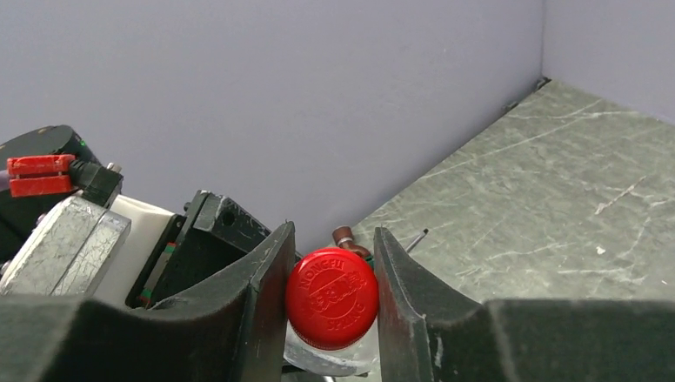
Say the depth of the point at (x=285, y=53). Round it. 55 cm.
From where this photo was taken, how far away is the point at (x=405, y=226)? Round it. 71 cm.
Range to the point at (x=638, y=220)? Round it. 55 cm.
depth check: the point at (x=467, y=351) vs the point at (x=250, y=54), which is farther The point at (x=250, y=54).
